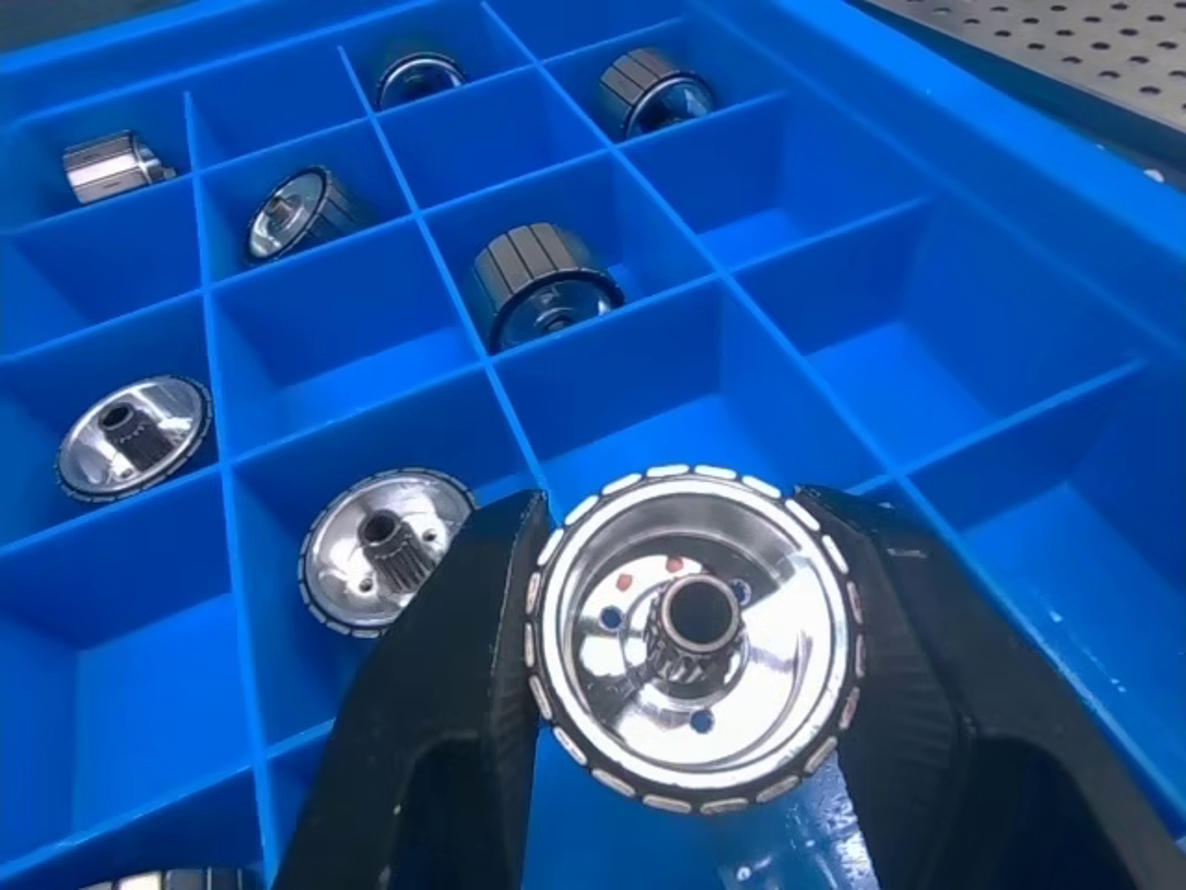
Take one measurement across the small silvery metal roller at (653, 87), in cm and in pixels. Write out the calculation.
Physical size ≈ 2.8 cm
Edge pixels: (601, 104), (696, 74)
Size in pixels = √((696 − 601)² + (104 − 74)²) = 100 px
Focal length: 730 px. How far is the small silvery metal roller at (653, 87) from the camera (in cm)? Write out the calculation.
Depth = focal length × physical size / size in pixels = 730 × 2.8 / 100 = 20.4 cm
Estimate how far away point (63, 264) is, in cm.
19.5
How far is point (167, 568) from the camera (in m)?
0.143
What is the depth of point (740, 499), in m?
0.083
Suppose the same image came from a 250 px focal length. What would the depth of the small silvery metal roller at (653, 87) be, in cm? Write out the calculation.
Depth = focal length × physical size / size in pixels = 250 × 2.8 / 100 = 7.0 cm
